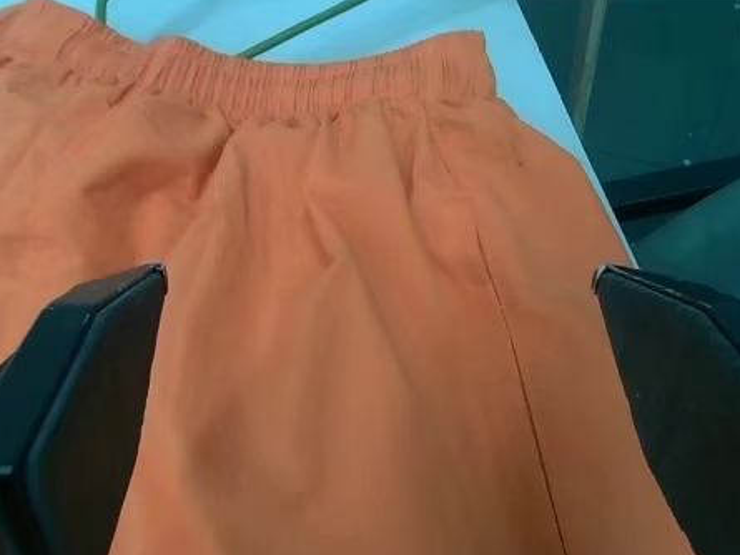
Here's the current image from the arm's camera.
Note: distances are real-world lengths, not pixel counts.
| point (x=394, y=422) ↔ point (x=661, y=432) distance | 3.9in |
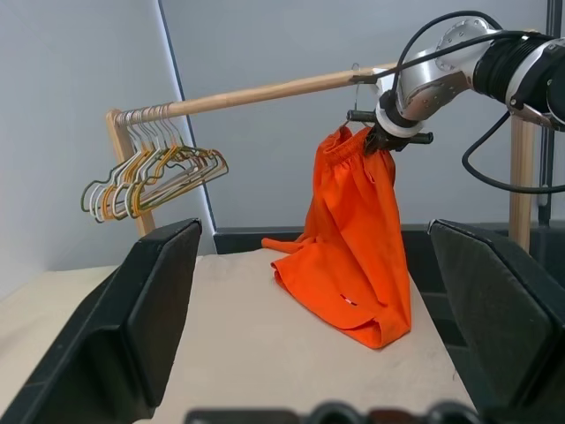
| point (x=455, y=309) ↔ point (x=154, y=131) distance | 28.0in |
